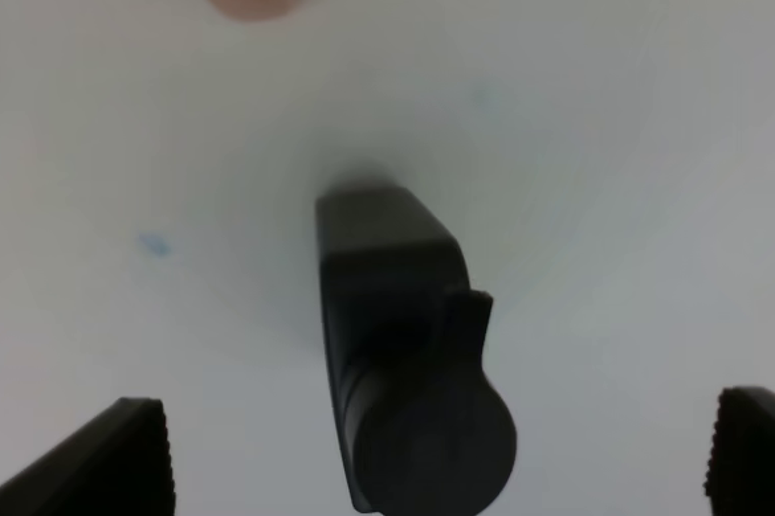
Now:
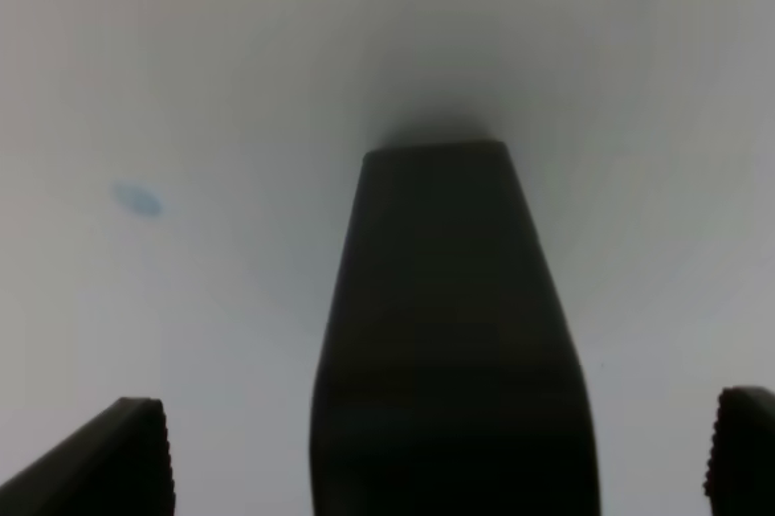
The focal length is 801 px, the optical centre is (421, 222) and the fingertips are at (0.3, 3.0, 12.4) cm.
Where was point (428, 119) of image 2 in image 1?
[355, 175]
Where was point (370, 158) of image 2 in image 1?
[319, 201]
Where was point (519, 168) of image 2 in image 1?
[422, 198]
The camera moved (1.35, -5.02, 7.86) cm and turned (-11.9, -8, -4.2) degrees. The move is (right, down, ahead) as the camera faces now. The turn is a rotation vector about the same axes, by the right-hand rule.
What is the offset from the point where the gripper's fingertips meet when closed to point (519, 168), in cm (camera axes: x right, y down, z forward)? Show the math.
In image 1: (422, 198)
Lens distortion: small
With the camera's turn undone = (422, 198) rotated by (11.9, 8, 4.2) degrees = (545, 31)
Disparity in y = 31 - 168 = -137 px
Pixels from centre = 31 - 222 = -191 px
Depth = (focal length * move down - pixels from centre * move ahead) / disparity = (801 * (-5.02) - (-191) * 7.86) / (-137) = (-4021.02 - (-1501.26)) / (-137) = -2519.76 / (-137) = 18.4 cm
Right of the camera = (x - centre x) * depth / focal length = (519 - 421) * 18.4 / 801 = 2.3 cm
Down from the camera = (y - centre y) * depth / focal length = (168 - 222) * 18.4 / 801 = -1.2 cm
Offset = (right, down, depth) - fingertips = (2.3, -1.2, 18.4) - (0.3, 3.0, 12.4) = (2.0, -4.2, 6.0) cm
Between the fingers? no
